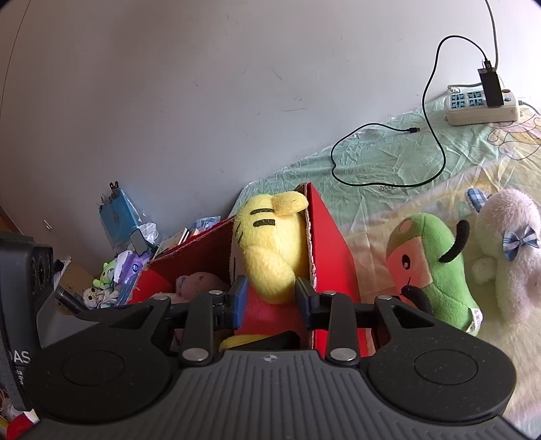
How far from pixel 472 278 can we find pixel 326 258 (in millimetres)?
145

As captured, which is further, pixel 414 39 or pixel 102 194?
pixel 102 194

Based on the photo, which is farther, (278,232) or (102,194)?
(102,194)

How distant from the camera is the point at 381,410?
0.037 meters

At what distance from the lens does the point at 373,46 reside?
0.428m

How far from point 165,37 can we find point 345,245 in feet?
2.091

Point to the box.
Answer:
(333, 250)

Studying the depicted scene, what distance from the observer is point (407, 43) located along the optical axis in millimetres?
400

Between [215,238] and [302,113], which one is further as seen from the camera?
[302,113]

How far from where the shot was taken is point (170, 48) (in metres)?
0.495

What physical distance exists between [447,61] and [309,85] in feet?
1.160

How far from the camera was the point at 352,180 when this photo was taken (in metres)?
0.442

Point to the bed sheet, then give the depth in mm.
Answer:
(389, 159), 421 mm

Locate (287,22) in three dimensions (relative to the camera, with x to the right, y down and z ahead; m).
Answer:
(0.034, -0.431, 0.430)

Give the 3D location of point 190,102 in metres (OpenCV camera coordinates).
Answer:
(-0.217, -0.310, 0.592)

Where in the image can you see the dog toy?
[507, 250]

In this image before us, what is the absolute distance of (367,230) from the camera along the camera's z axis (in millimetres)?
332

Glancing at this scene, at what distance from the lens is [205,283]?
29.4 centimetres

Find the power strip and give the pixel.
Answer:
(484,108)

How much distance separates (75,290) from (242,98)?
1.135 m

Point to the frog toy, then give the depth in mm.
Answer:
[429, 267], 170 mm

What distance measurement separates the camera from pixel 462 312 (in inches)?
5.54
